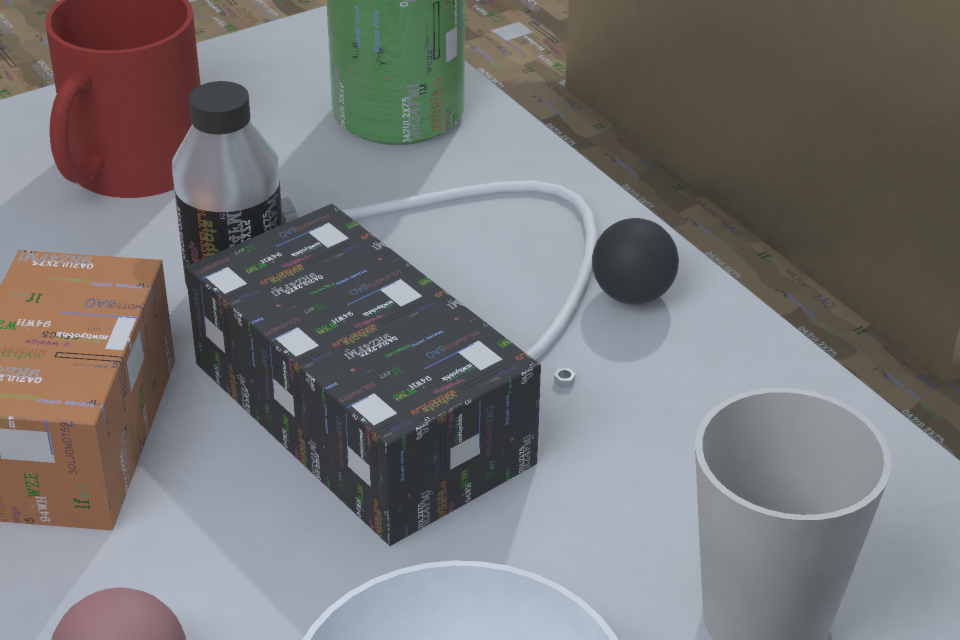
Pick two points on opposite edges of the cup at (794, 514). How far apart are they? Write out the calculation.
Physical size ≈ 7.2 cm
Endpoints: (698, 514), (874, 514)
Size in the image = 874 - 698 = 176 px
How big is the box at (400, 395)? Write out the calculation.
Physical size ≈ 18.2 cm
Endpoints: (239, 243), (496, 485)
Size in the image = √((496 - 239)² + (485 - 243)²) = 353 px
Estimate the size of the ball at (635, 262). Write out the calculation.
Physical size ≈ 4.6 cm
Endpoints: (635, 218), (635, 304)
Size in the image = 304 - 218 = 86 px
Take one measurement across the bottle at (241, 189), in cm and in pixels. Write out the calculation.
Physical size ≈ 5.4 cm
Endpoints: (175, 197), (279, 186)
Size in the image = √((279 - 175)² + (197 - 186)²) = 105 px
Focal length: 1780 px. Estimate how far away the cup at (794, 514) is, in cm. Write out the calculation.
Distance from the camera = focal length × physical size / size in the image = 1780 × 7.2 / 176 = 72.8 cm
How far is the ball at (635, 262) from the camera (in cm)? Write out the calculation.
Distance from the camera = focal length × physical size / size in the image = 1780 × 4.6 / 86 = 95.2 cm
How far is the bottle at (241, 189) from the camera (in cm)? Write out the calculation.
Distance from the camera = focal length × physical size / size in the image = 1780 × 5.4 / 105 = 91.5 cm
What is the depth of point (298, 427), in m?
0.86
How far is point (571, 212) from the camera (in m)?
1.04
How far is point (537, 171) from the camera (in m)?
1.08
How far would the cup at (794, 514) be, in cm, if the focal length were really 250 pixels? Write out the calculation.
Distance from the camera = focal length × physical size / size in the image = 250 × 7.2 / 176 = 10.2 cm
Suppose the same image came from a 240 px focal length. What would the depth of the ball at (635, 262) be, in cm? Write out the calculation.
Distance from the camera = focal length × physical size / size in the image = 240 × 4.6 / 86 = 12.8 cm
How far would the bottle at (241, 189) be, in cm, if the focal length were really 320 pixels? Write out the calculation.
Distance from the camera = focal length × physical size / size in the image = 320 × 5.4 / 105 = 16.5 cm
